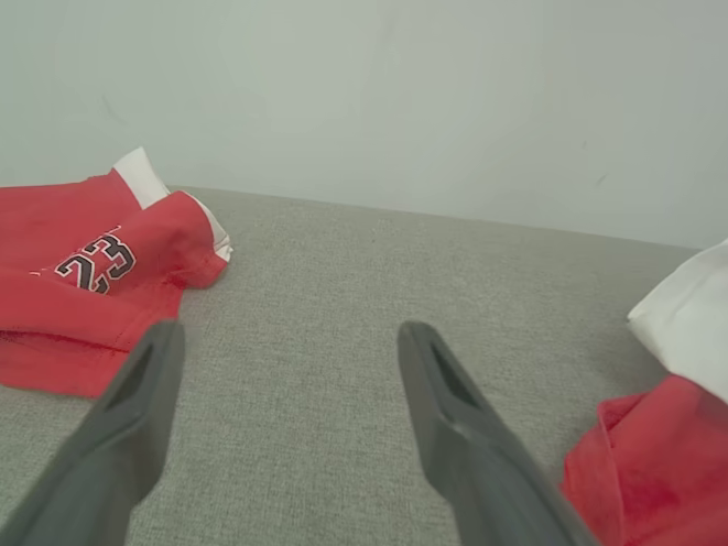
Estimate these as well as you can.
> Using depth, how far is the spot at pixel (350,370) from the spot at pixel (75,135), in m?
0.542
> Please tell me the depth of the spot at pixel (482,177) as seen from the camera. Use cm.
65.3
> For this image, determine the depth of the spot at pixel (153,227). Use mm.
272
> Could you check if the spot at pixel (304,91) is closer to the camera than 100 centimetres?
Yes
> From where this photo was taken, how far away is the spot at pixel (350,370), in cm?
26.6
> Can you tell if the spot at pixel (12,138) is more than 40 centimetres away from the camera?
Yes
